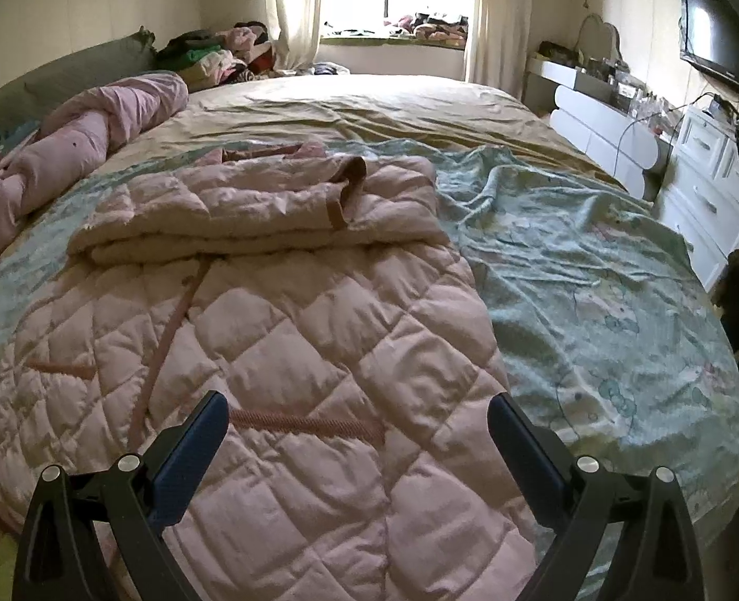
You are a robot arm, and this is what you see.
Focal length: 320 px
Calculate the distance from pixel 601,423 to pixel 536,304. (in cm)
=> 14 centimetres.
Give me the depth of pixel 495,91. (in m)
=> 1.26 metres.
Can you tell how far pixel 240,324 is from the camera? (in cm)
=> 24 centimetres.
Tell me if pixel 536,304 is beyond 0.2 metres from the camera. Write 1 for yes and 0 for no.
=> 1
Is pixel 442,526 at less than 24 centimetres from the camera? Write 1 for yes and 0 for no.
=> 1
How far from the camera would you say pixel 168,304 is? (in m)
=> 0.26 metres.
